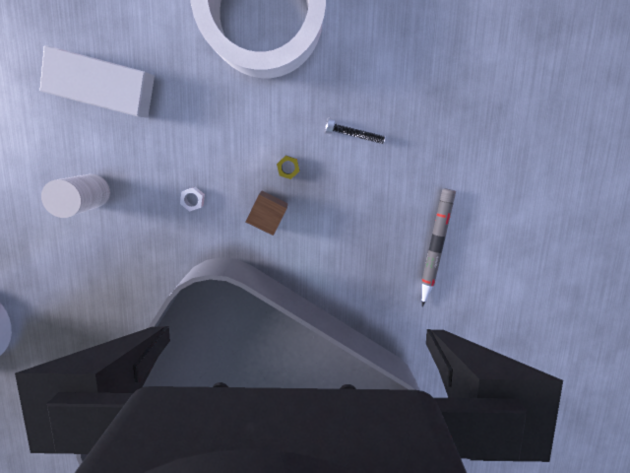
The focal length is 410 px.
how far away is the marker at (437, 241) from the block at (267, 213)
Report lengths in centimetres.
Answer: 16.5
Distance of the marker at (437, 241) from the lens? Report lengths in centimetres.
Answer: 39.2
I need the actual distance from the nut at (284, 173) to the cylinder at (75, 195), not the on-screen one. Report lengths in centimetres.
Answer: 17.4
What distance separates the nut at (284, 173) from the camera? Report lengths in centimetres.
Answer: 37.4
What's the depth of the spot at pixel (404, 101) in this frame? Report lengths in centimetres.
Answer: 37.2
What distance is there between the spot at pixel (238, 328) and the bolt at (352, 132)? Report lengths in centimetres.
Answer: 22.4
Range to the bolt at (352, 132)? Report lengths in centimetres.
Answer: 36.7
